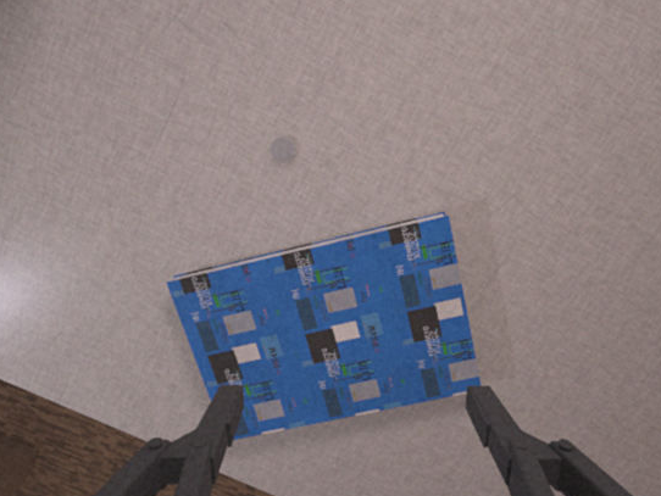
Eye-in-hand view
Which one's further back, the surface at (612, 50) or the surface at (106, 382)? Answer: The surface at (106, 382).
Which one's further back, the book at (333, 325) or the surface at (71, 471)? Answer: The surface at (71, 471).
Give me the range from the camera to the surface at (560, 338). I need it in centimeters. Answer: ~38.0 cm.
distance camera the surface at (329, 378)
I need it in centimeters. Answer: ~38.1 cm.
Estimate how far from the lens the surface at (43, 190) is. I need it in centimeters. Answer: ~36.0 cm.
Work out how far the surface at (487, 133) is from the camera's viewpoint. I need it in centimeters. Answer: ~33.4 cm.
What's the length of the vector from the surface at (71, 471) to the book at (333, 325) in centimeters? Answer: ~153.0 cm.
